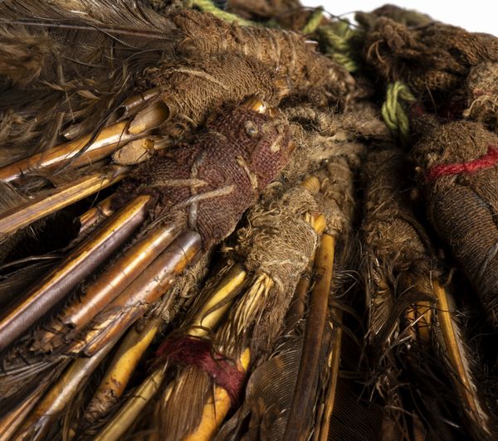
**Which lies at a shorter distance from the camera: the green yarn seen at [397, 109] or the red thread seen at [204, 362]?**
The red thread

